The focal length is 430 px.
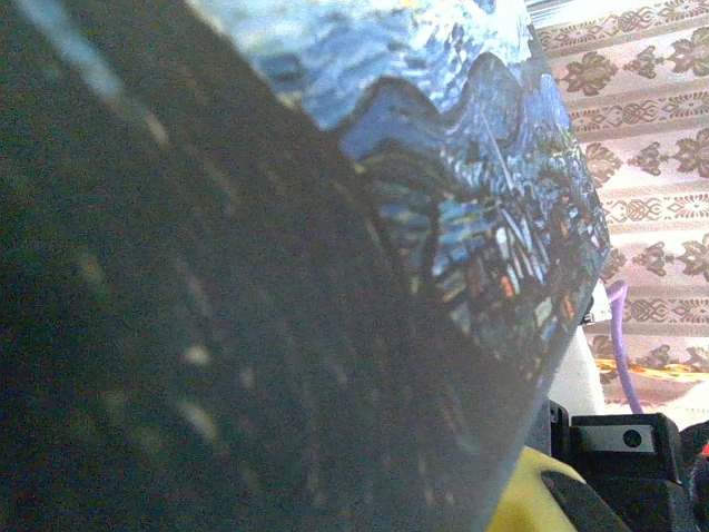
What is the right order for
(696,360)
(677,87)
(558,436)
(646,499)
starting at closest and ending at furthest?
(646,499) < (558,436) < (696,360) < (677,87)

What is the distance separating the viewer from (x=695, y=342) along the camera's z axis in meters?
0.552

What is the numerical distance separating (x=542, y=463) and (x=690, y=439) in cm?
16.5

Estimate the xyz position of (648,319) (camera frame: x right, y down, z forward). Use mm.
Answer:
(398, 73, 578)

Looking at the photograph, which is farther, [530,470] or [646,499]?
[646,499]

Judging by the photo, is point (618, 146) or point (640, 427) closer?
point (640, 427)

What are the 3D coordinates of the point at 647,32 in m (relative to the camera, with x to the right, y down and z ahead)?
(0.420, -0.335, 0.612)

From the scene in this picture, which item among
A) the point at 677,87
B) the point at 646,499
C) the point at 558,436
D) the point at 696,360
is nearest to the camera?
the point at 646,499

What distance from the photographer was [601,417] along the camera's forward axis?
6.12 inches

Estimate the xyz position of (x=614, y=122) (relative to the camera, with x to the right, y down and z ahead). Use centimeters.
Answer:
(38.0, -20.9, 62.2)

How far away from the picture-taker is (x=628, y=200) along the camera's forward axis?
60.6cm

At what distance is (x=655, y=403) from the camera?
56.5 cm

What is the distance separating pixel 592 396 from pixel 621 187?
0.549m

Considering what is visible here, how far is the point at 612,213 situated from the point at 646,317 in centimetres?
15.2

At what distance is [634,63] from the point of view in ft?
2.021

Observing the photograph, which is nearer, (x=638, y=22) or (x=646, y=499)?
(x=646, y=499)

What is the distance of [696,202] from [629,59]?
0.228 meters

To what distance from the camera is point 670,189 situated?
1.915ft

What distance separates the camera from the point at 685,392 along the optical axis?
55.0cm

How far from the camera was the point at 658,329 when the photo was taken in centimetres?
57.1

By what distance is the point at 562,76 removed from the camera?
2.167ft

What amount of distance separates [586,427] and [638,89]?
0.641 meters

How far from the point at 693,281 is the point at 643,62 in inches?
12.47
